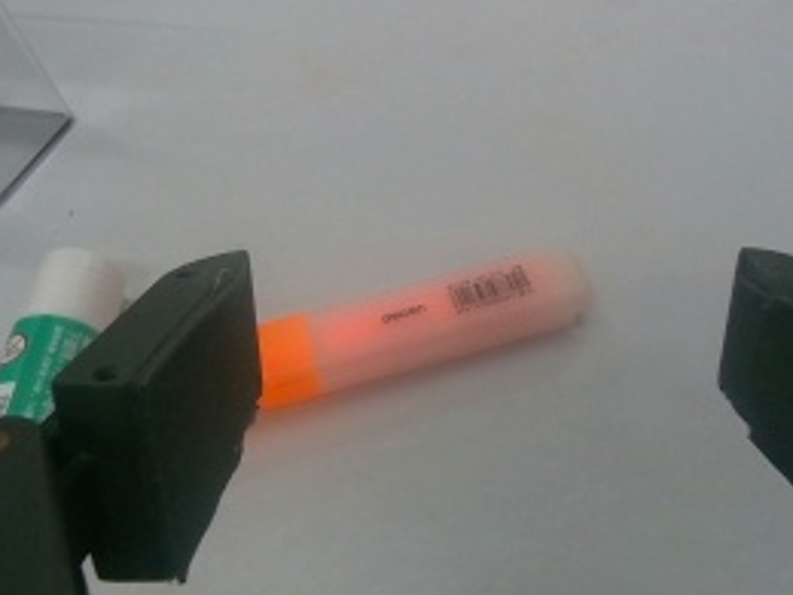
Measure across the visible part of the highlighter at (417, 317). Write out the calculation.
Actual size ≈ 2.4 cm
Endpoints: (409, 289), (432, 368)
Apparent size = √((432 − 409)² + (368 − 289)²) = 82 px
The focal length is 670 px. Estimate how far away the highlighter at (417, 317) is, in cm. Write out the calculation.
Depth = focal length × actual size ÷ apparent size = 670 × 2.4 ÷ 82 = 19.6 cm
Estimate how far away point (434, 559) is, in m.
0.161
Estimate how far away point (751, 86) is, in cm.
25.9
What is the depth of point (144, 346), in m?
0.073
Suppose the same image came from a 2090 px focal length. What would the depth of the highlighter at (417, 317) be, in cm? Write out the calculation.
Depth = focal length × actual size ÷ apparent size = 2090 × 2.4 ÷ 82 = 61.2 cm
